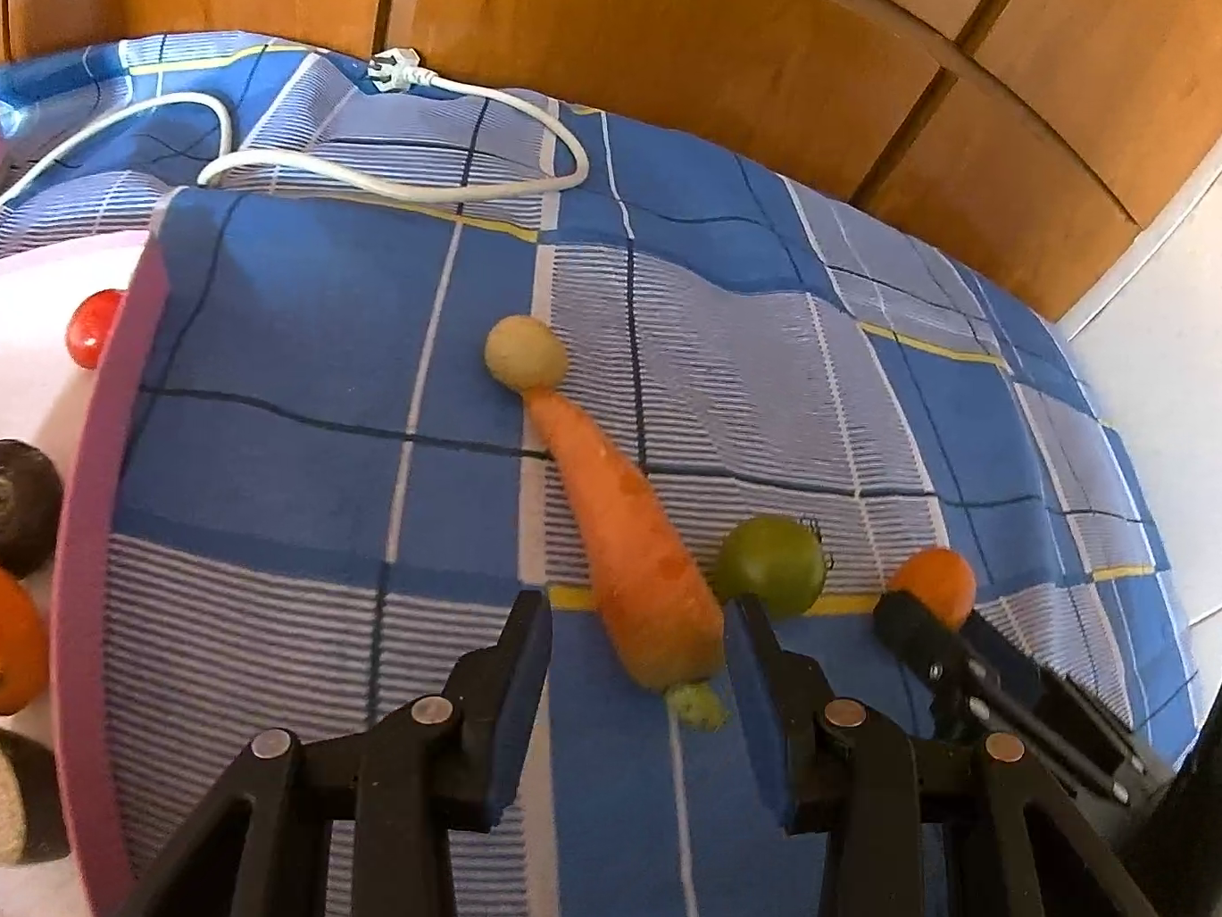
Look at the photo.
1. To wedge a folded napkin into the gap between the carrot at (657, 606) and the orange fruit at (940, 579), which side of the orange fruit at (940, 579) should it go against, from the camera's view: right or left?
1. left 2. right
1.
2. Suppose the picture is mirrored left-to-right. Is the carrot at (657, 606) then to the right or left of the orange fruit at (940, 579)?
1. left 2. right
2.
